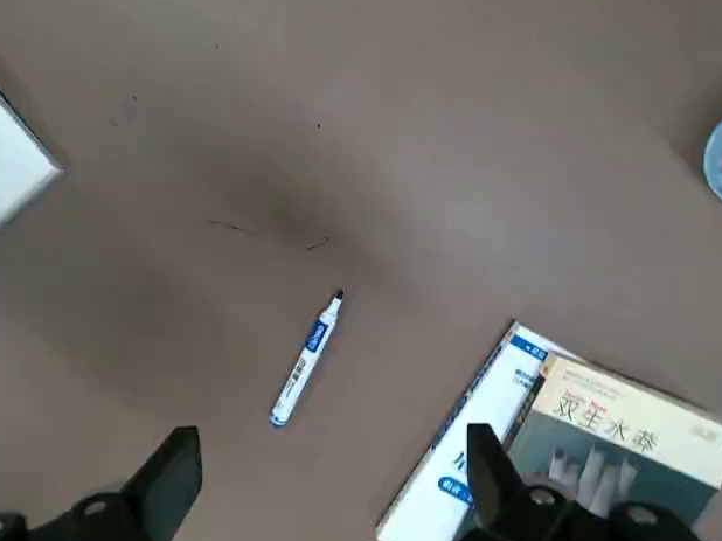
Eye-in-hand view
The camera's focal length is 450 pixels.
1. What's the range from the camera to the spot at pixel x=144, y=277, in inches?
approx. 15.7 in
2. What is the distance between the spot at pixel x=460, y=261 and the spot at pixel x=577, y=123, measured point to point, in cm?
approx. 14.2 cm
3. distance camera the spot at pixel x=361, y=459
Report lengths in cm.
approx. 41.5 cm
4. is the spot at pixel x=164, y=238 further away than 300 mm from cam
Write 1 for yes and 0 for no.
1
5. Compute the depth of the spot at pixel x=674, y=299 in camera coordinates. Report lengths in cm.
approx. 37.2 cm
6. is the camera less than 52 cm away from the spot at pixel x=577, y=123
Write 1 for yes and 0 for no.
1
